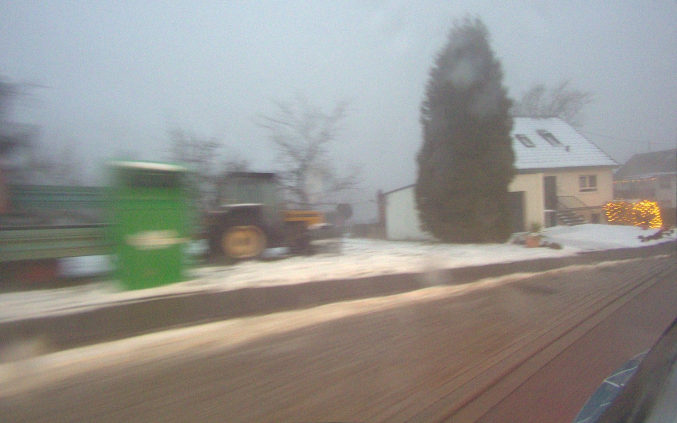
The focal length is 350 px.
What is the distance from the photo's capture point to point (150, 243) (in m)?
5.60

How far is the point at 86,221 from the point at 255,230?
3.49m

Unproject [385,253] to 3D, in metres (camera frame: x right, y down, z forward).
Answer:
(1.43, 1.22, 9.63)

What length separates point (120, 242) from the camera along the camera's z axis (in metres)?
5.33

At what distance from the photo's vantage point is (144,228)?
5.59m

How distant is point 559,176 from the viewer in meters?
23.4

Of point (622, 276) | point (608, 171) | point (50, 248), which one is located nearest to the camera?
point (50, 248)

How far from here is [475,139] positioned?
1357 cm

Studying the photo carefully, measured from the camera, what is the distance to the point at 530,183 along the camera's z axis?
60.4 feet

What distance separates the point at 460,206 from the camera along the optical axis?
14.2 meters

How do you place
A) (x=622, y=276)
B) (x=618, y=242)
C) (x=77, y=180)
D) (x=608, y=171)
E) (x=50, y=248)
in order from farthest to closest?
(x=608, y=171) → (x=618, y=242) → (x=77, y=180) → (x=622, y=276) → (x=50, y=248)

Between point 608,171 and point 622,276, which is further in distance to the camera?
point 608,171

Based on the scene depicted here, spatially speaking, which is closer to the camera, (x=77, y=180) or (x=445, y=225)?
(x=77, y=180)

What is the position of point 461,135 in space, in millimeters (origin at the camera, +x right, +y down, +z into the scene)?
(5041, -2727, 13817)

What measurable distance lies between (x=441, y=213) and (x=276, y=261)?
8868mm

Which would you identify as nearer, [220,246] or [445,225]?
[220,246]

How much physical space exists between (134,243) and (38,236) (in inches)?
79.5

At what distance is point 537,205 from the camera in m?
18.5

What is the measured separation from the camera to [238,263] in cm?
838

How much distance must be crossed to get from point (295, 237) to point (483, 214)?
801 cm

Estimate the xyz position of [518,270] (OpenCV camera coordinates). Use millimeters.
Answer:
(3982, 1319, 7575)

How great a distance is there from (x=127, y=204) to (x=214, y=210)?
4.21 metres

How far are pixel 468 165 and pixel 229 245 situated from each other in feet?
32.5
